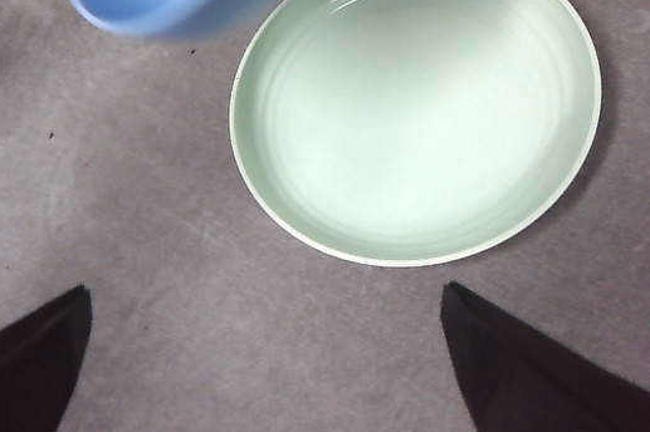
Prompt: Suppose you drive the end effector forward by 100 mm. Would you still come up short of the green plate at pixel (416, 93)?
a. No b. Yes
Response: b

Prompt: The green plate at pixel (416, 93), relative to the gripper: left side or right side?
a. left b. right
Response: b

